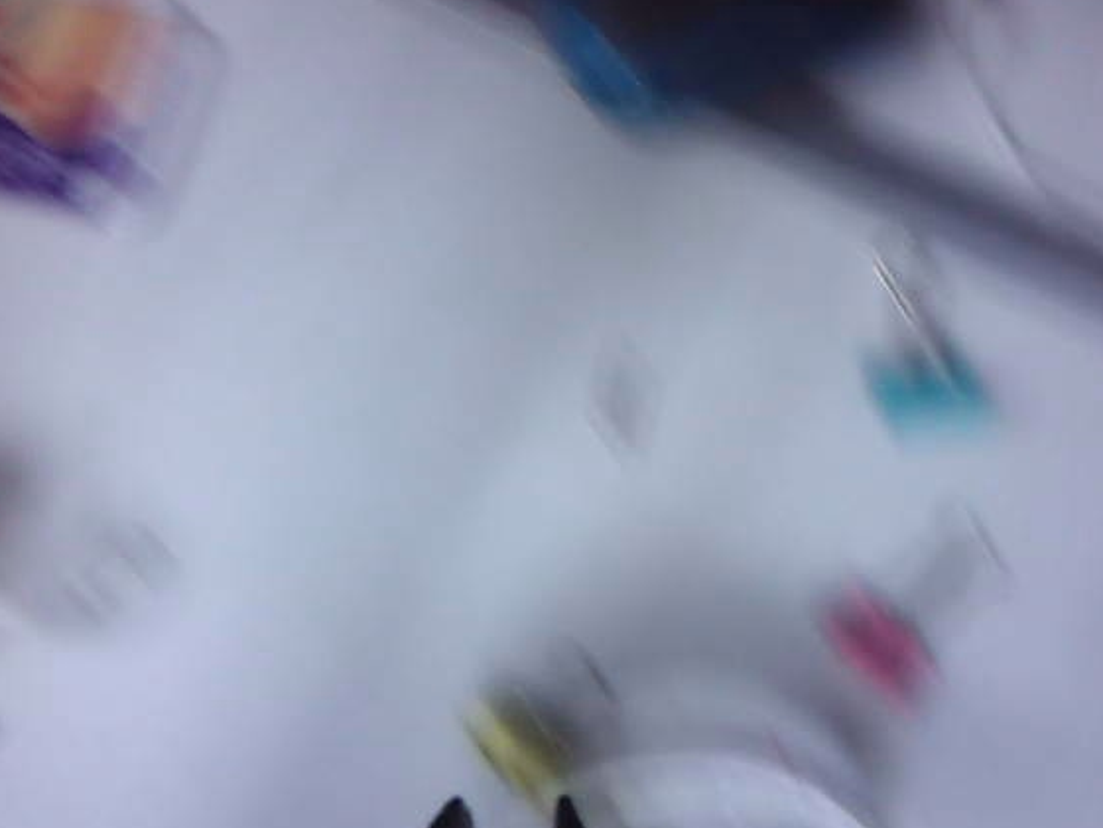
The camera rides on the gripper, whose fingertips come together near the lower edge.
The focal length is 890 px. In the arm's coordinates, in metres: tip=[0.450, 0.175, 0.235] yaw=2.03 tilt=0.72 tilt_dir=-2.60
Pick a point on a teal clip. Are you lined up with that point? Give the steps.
Teal clip: at (928, 391)
Spot straight below the gripper: (612, 692)
Error right in the picture ≈ 0.082 m
Error up in the picture ≈ 0.080 m
Picture right, in the arm's axes = (cos(yaw), sin(yaw)) = (cos(2.03), sin(2.03)) = (-0.443, 0.896)
Picture up, in the arm's axes = (-sin(yaw), cos(yaw)) = (-0.896, -0.443)
Move = error right × picture right + error up × picture up = 0.082 × (-0.443, 0.896) + 0.080 × (-0.896, -0.443) = (-0.108, 0.038) m
Goal = tip + move = (0.450, 0.175) + (-0.108, 0.038) = (0.342, 0.213) m
Distance to move = √((-0.108)² + 0.038²) = 0.114 m
Lined up (within 0.02 m)? 0.114 ≥ 0.02, so no
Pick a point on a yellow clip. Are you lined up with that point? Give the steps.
Yellow clip: at (520, 740)
Spot straight below the gripper: (612, 692)
Error right in the picture ≈ -0.024 m
Error up in the picture ≈ -0.012 m
Picture right, in the arm's axes = (cos(yaw), sin(yaw)) = (cos(2.03), sin(2.03)) = (-0.443, 0.896)
Picture up, in the arm's axes = (-sin(yaw), cos(yaw)) = (-0.896, -0.443)
Move = error right × picture right + error up × picture up = -0.024 × (-0.443, 0.896) + (-0.012) × (-0.896, -0.443) = (0.021, -0.016) m
Goal = tip + move = (0.450, 0.175) + (0.021, -0.016) = (0.471, 0.159) m
Distance to move = √(0.021² + (-0.016)²) = 0.026 m
Lined up (within 0.02 m)? 0.026 ≥ 0.02, so no
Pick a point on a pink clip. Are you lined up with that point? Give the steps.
Pink clip: at (877, 641)
Spot straight below the gripper: (612, 692)
Error right in the picture ≈ 0.067 m
Error up in the picture ≈ 0.015 m
Picture right, in the arm's axes = (cos(yaw), sin(yaw)) = (cos(2.03), sin(2.03)) = (-0.443, 0.896)
Picture up, in the arm's axes = (-sin(yaw), cos(yaw)) = (-0.896, -0.443)
Move = error right × picture right + error up × picture up = 0.067 × (-0.443, 0.896) + 0.015 × (-0.896, -0.443) = (-0.043, 0.053) m
Goal = tip + move = (0.450, 0.175) + (-0.043, 0.053) = (0.407, 0.228) m
Distance to move = √((-0.043)² + 0.053²) = 0.068 m
Lined up (within 0.02 m)? 0.068 ≥ 0.02, so no
